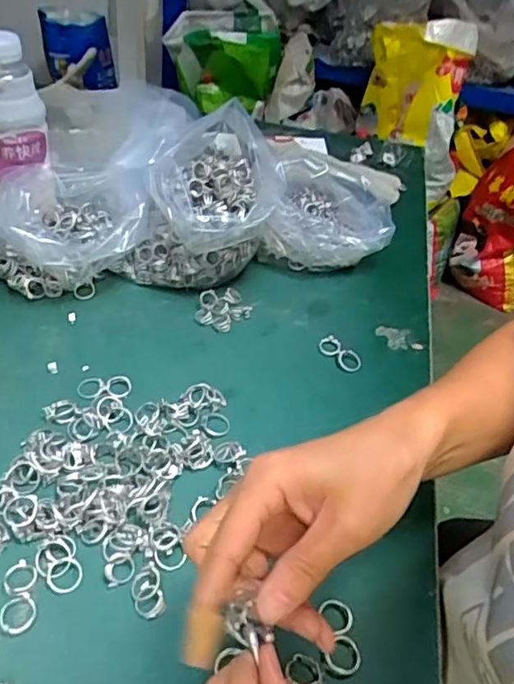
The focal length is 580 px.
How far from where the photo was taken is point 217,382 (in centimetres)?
49.6

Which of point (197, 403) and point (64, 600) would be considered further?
point (197, 403)

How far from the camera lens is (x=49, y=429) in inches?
17.43

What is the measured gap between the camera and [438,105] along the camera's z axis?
156.5 cm

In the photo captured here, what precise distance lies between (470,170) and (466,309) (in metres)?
0.457

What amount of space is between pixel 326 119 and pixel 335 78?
0.415 feet

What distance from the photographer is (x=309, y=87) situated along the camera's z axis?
1.670 m

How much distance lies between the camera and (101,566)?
36.8 cm

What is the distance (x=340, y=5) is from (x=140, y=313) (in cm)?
155.9

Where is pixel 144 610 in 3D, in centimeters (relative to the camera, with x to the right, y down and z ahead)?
(-6.8, 16.2, 35.2)

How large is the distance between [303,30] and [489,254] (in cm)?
90.8

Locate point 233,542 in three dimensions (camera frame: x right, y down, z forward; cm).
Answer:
(-1.0, 8.3, 24.3)

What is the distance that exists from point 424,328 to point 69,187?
15.45 inches

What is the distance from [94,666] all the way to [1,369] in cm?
25.8

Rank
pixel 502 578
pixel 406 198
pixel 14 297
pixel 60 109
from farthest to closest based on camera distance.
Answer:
pixel 60 109 > pixel 406 198 > pixel 14 297 > pixel 502 578

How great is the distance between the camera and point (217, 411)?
18.57 inches

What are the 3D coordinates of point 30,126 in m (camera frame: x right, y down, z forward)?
(-0.228, -0.216, 0.570)

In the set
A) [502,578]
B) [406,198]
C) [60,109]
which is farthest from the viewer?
[60,109]

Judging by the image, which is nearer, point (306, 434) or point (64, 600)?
point (64, 600)

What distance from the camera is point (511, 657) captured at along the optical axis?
0.238m

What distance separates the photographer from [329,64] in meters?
1.767

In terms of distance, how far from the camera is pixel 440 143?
160.3cm

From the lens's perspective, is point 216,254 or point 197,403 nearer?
point 197,403
